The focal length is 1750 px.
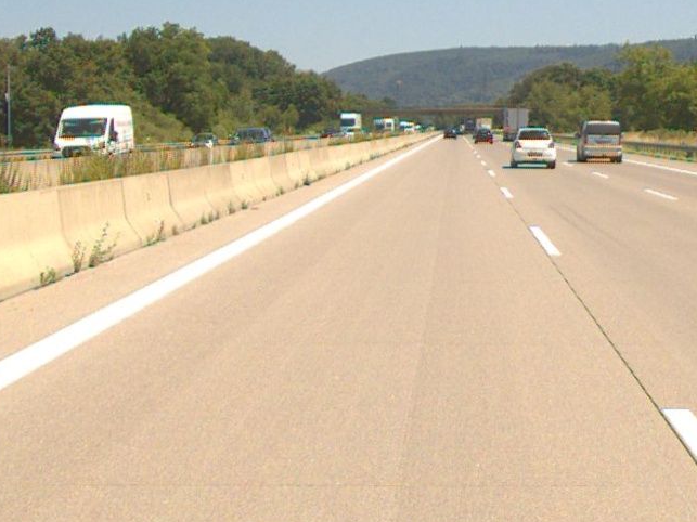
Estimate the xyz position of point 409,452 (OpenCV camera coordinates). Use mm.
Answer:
(298, 869, 8507)

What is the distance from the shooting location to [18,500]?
7491mm

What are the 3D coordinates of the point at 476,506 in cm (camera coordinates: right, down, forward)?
(53, 95, 725)

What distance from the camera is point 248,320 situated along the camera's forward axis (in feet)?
46.8

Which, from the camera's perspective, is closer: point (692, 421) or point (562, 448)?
point (562, 448)

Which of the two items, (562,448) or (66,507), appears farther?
(562,448)

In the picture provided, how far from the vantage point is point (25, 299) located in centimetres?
1595

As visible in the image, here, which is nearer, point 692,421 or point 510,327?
point 692,421

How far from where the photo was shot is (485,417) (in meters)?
9.47

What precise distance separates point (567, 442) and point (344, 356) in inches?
136

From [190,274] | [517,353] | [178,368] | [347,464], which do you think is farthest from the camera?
[190,274]

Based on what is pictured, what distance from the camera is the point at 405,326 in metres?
13.8

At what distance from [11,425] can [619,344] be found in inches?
194

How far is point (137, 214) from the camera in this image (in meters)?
22.8

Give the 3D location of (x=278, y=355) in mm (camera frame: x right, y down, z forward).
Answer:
(-461, 604, 12006)

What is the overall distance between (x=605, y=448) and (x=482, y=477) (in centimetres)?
90

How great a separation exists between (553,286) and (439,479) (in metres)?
9.53

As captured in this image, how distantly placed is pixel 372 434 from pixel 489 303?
6.63 meters

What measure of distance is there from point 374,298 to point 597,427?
23.5 ft

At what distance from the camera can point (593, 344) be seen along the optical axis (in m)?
12.6

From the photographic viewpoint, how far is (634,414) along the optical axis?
950 centimetres

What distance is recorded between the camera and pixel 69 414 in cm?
967

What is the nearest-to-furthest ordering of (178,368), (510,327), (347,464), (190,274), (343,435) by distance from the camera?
(347,464), (343,435), (178,368), (510,327), (190,274)
